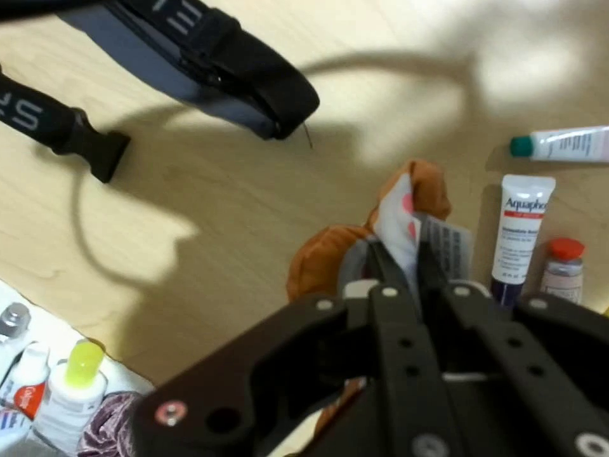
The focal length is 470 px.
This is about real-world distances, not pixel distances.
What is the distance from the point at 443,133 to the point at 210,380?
0.213 meters

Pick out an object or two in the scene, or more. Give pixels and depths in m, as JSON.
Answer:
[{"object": "orange packet", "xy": [319, 260], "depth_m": 0.168}, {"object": "printed white tag", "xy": [450, 246], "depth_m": 0.157}]

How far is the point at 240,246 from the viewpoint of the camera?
30.9 centimetres

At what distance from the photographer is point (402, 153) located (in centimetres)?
27.1

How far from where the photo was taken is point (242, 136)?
284mm

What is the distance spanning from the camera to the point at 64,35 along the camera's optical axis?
28.2 centimetres

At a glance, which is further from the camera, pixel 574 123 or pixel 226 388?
pixel 574 123

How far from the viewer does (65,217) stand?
0.324 m

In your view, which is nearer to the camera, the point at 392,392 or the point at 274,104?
the point at 392,392

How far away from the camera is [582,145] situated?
0.812 ft

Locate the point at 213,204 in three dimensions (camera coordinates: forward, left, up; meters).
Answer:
(0.302, 0.059, 0.016)

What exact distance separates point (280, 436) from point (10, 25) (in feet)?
0.981

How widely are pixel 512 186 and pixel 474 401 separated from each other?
0.195 metres

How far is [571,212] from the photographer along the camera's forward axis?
264 mm

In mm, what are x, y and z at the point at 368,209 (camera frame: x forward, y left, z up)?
(286, -39, 12)

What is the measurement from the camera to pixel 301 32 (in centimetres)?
25.9

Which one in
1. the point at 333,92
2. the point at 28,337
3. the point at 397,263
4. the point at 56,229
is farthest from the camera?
the point at 28,337

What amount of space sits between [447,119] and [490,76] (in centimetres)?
3.1
